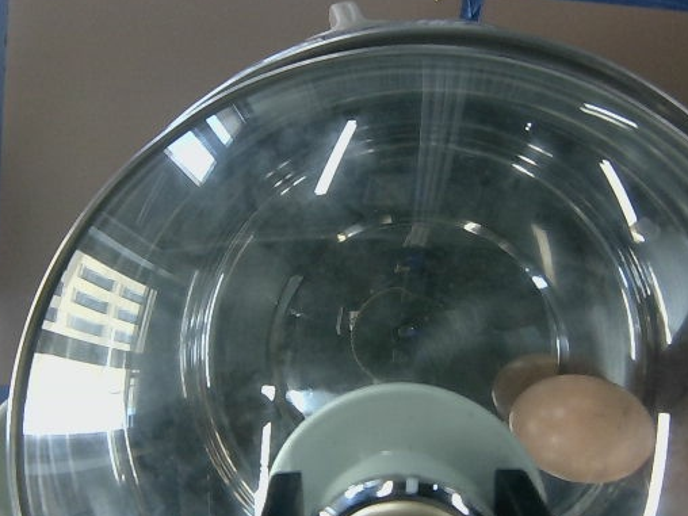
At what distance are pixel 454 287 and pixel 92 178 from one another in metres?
0.197

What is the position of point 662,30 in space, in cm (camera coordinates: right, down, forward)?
(15.2, -10.8, 29.7)

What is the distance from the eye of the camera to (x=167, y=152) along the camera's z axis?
0.630 feet

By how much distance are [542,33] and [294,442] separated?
0.790 feet

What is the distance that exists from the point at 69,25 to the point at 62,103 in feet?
0.131

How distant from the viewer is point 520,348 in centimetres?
27.2

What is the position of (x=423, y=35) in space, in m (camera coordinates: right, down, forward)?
(0.022, -0.063, 0.178)

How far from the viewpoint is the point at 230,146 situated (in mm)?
203

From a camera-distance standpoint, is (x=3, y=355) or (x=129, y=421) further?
(x=3, y=355)

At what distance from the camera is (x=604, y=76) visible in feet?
0.573

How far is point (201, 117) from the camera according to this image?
191 mm

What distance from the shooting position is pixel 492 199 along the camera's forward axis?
244 millimetres

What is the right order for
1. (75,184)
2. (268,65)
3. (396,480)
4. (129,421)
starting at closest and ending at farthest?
(396,480) → (268,65) → (129,421) → (75,184)

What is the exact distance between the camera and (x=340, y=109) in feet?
0.669

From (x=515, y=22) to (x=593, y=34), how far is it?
0.124 ft

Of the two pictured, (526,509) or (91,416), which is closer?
(526,509)

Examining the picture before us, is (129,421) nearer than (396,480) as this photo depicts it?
No

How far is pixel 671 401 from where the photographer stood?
0.235 metres

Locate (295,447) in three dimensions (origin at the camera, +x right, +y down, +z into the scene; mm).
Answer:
(-12, 46, 150)

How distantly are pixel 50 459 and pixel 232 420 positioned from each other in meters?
0.077

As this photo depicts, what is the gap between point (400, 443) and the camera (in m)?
0.142

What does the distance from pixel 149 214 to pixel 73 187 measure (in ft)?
0.515

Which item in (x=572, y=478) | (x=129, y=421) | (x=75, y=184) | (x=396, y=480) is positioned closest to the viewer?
(x=396, y=480)
